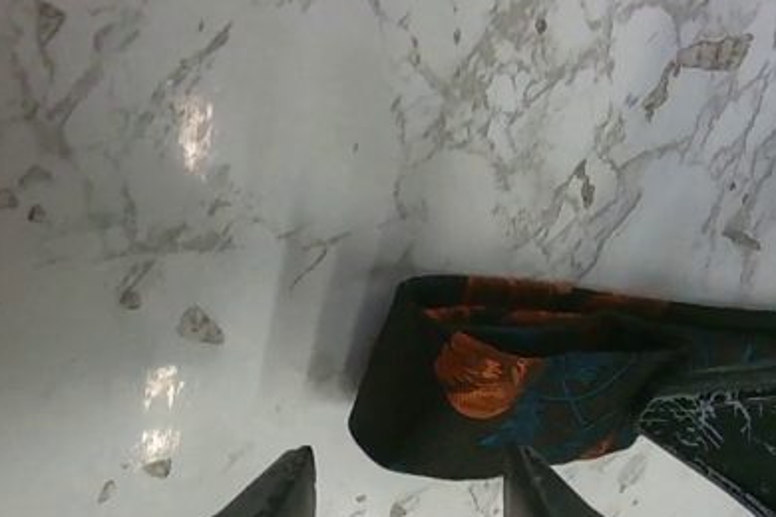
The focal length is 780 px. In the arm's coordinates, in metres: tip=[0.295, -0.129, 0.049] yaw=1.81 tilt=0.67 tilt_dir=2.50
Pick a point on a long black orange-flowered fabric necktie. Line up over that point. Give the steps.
Long black orange-flowered fabric necktie: pixel (488, 364)
Going straight down, the gripper lands at: (348, 409)
Offset right in the picture ≈ 0.021 m
Offset up in the picture ≈ 0.014 m
Picture right, in the arm's axes = (cos(yaw), sin(yaw)) = (cos(1.81), sin(1.81)) = (-0.237, 0.972)
Picture up, in the arm's axes = (-sin(yaw), cos(yaw)) = (-0.972, -0.237)
Move = offset right * picture right + offset up * picture up = 0.021 * (-0.237, 0.972) + 0.014 * (-0.972, -0.237) = (-0.019, 0.017) m
New position = tip + move = (0.295, -0.129) + (-0.019, 0.017) = (0.276, -0.112) m
Length of the move = sqrt((-0.019)^2 + 0.017^2) = 0.025 m
Lined up already (within 0.02 m)? 0.025 >= 0.02, so no
